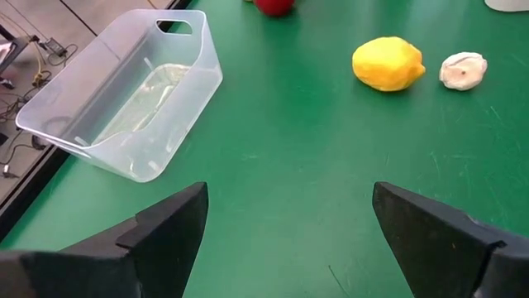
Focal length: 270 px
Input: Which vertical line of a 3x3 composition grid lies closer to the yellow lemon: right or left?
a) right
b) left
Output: a)
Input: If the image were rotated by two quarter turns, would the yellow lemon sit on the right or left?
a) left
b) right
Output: a)
